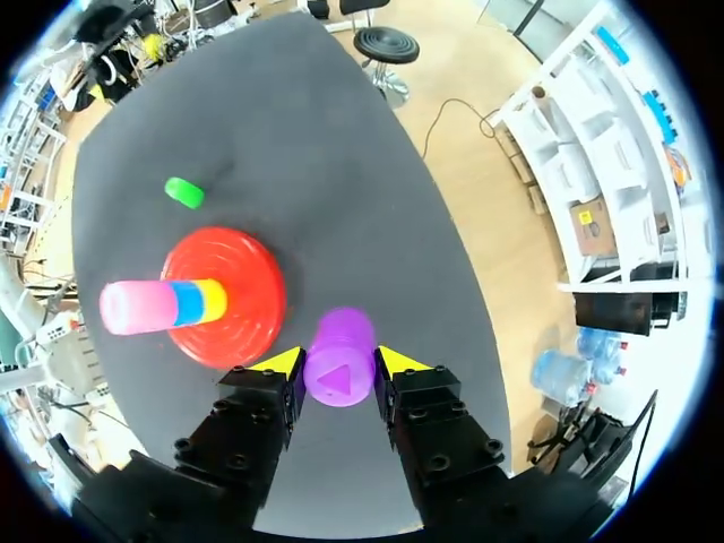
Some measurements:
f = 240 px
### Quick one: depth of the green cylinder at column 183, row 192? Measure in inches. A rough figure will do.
9 inches

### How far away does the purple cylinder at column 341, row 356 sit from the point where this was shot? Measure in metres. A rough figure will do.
0.08 metres

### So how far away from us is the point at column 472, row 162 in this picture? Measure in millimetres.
1073 millimetres

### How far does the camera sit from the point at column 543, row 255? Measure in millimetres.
1061 millimetres

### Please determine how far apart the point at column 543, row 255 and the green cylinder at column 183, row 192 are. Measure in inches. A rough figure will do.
62 inches

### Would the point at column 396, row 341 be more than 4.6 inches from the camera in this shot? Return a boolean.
true

